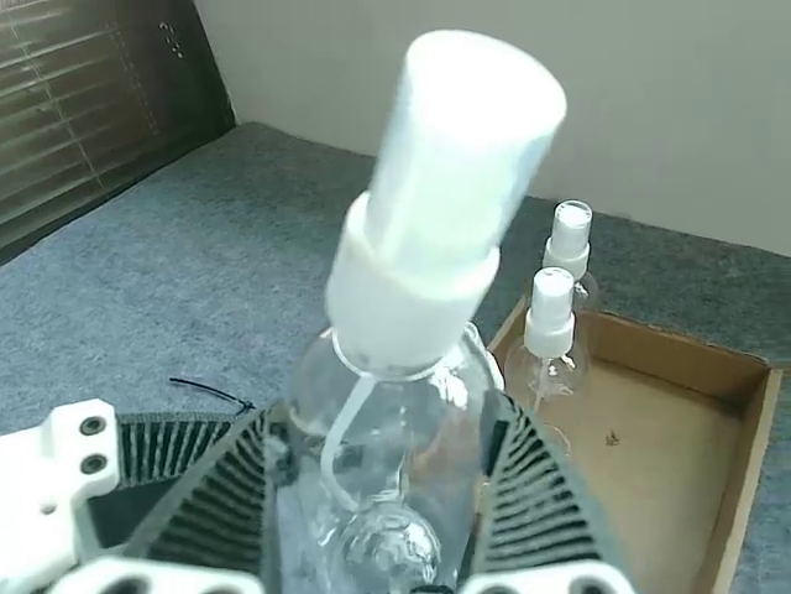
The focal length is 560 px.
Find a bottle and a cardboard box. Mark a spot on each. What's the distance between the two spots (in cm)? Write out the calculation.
Bottle: pixel (545, 361), depth ≈ 27.1 cm
Cardboard box: pixel (671, 423), depth ≈ 34.8 cm
Difference across the image ≈ 10.8 cm
Depth difference = 34.8 - 27.1 = 7.7 cm
Distance = sqrt(difference across the image^2 + depth difference^2) = sqrt(10.8^2 + 7.7^2) = 13.3 cm
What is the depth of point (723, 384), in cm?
33.9
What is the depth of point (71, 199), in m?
0.660
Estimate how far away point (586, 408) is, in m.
0.366
